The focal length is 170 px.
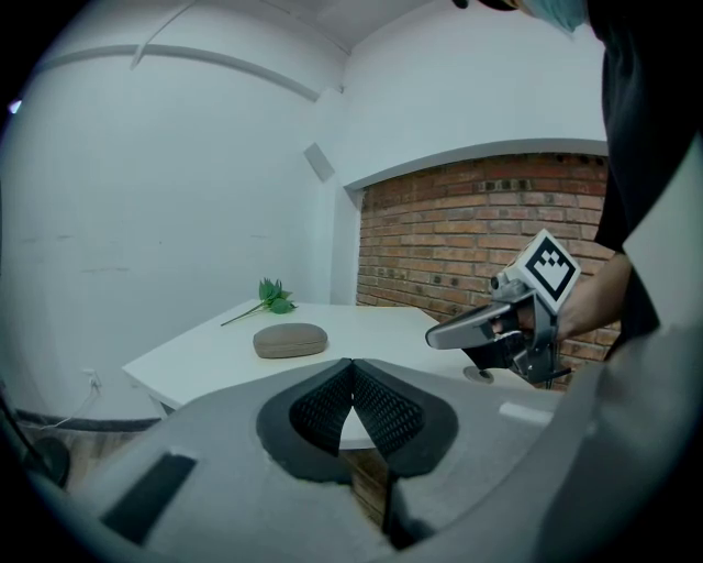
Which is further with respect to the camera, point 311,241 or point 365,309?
point 311,241

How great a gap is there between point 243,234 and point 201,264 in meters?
0.243

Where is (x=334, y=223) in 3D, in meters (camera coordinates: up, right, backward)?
(0.319, -0.103, -0.930)

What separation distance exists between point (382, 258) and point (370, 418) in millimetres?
876

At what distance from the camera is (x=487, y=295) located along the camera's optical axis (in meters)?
0.552

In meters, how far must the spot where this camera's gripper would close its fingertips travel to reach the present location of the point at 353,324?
0.428

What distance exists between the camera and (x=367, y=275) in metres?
1.007

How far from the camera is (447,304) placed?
0.672 m

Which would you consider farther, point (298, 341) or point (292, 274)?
point (292, 274)

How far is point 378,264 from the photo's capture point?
945 mm

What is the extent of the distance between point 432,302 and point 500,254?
356 millimetres

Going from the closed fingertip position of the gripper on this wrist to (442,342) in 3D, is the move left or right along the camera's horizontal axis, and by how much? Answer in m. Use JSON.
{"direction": "right", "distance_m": 0.091}

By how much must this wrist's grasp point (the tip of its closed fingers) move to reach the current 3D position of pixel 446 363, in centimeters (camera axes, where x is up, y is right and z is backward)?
(-13.5, 20.1, -20.6)

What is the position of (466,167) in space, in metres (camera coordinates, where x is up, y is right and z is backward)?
(0.495, 0.508, -0.570)

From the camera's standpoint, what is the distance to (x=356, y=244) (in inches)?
41.26

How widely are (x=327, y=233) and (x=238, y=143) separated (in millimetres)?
701

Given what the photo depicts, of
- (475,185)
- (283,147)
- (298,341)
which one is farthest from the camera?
(283,147)

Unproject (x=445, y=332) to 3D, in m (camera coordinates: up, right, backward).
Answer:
(-0.059, 0.101, -0.161)

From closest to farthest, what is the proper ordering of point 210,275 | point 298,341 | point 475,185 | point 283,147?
point 298,341, point 475,185, point 210,275, point 283,147

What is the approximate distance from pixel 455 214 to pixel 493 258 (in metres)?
0.249

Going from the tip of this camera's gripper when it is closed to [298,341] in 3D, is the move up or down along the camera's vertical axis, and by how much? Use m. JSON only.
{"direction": "down", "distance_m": 0.080}

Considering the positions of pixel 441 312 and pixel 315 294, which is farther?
pixel 315 294

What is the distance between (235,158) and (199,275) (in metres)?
0.595

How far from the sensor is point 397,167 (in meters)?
0.688

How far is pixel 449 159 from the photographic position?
56.0cm

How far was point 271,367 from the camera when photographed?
27.8 centimetres

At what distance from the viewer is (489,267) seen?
545 mm
